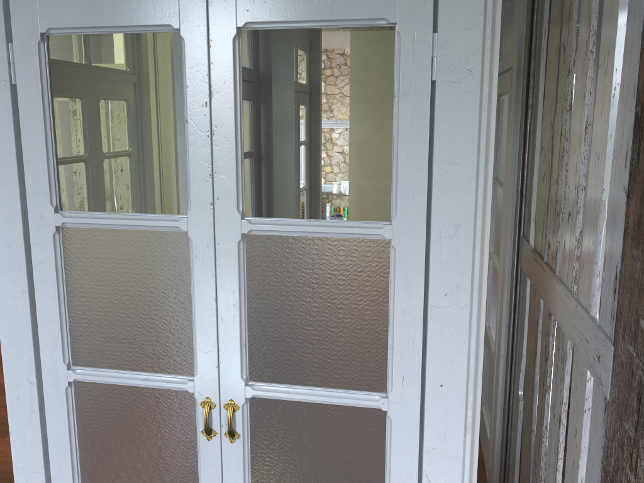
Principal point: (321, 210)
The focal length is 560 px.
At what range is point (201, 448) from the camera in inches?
58.1

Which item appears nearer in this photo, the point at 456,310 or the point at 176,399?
the point at 456,310

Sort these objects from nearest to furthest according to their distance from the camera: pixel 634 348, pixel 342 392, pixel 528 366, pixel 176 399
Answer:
pixel 634 348, pixel 342 392, pixel 176 399, pixel 528 366

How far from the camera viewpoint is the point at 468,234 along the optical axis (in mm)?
1249

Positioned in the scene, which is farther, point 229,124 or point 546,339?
point 546,339

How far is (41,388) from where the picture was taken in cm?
154

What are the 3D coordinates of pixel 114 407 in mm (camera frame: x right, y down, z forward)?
(-566, 539, 1521)

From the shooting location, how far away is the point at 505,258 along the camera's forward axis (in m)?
2.50

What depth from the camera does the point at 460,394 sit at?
4.31ft

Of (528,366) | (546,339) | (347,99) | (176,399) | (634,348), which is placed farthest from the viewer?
(528,366)

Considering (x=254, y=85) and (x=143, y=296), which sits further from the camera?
(x=143, y=296)

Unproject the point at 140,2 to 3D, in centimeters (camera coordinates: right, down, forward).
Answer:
(-43, -49, 131)

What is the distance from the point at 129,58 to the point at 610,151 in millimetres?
1141

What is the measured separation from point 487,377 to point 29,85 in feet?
8.89

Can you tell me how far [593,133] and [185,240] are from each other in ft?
3.40

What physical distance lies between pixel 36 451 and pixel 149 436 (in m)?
0.34

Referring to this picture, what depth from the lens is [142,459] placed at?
5.03 ft

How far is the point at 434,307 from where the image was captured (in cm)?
129

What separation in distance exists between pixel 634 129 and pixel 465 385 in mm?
669

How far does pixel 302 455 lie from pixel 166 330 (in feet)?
1.57

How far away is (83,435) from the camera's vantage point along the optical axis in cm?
155

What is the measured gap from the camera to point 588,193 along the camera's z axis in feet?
4.49

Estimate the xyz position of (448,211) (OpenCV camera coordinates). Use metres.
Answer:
(0.28, 0.00, 1.25)
